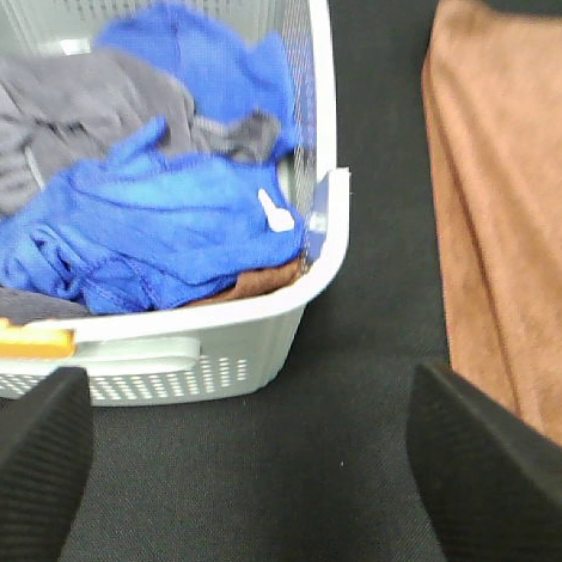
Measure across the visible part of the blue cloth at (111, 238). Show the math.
Real size: about 20.3 cm
Edges: (5, 286), (274, 166)
Size in the image = sqrt((274 - 5)^2 + (286 - 166)^2) = 295 px
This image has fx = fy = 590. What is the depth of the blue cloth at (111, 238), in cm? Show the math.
Distance = focal length * real size / size in the image = 590 * 20.3 / 295 = 40.6 cm
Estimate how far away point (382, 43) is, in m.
0.595
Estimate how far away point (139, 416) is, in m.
0.419
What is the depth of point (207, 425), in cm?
41.7
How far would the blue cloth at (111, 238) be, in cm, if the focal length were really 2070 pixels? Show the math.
Distance = focal length * real size / size in the image = 2070 * 20.3 / 295 = 142.4 cm
